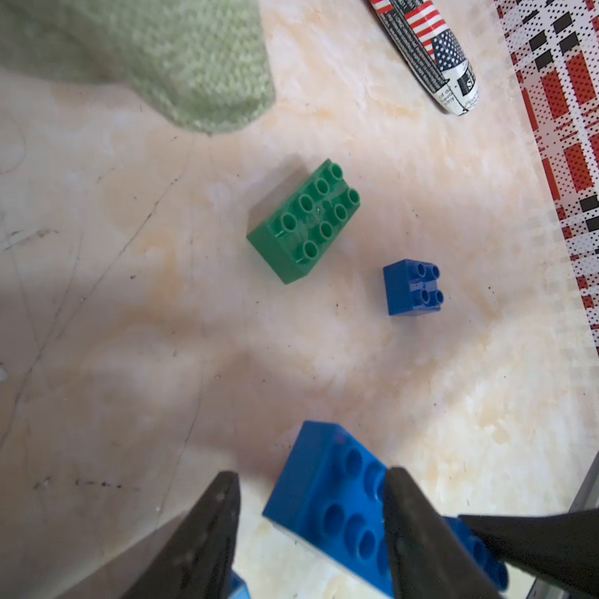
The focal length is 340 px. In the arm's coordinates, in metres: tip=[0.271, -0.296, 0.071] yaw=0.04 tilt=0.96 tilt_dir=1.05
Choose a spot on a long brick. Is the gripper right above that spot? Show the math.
Long brick: pixel (335, 498)
Spot straight below the gripper: (298, 483)
Gap right in the image ≈ 0.013 m
Gap up in the image ≈ -0.005 m
Image right, in the arm's axes = (cos(yaw), sin(yaw)) = (cos(0.04), sin(0.04)) = (0.999, 0.040)
Image up, in the arm's axes = (-sin(yaw), cos(yaw)) = (-0.040, 0.999)
Move = gap right × image right + gap up × image up = 0.013 × (0.999, 0.040) + (-0.005) × (-0.040, 0.999) = (0.013, -0.004) m
New position = tip + move = (0.271, -0.296) + (0.013, -0.004) = (0.284, -0.300) m
Length of the move = √(0.013² + (-0.004)²) = 0.014 m
Lined up (within 0.02 m)? 0.014 < 0.02, so yes
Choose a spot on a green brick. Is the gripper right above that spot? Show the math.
Green brick: pixel (306, 220)
Spot straight below the gripper: (298, 483)
Gap right in the image ≈ 0.027 m
Gap up in the image ≈ 0.105 m
Image right, in the arm's axes = (cos(yaw), sin(yaw)) = (cos(0.04), sin(0.04)) = (0.999, 0.040)
Image up, in the arm's axes = (-sin(yaw), cos(yaw)) = (-0.040, 0.999)
Move = gap right × image right + gap up × image up = 0.027 × (0.999, 0.040) + 0.105 × (-0.040, 0.999) = (0.023, 0.106) m
New position = tip + move = (0.271, -0.296) + (0.023, 0.106) = (0.294, -0.190) m
Length of the move = √(0.023² + 0.106²) = 0.108 m
Lined up (within 0.02 m)? 0.108 ≥ 0.02, so no
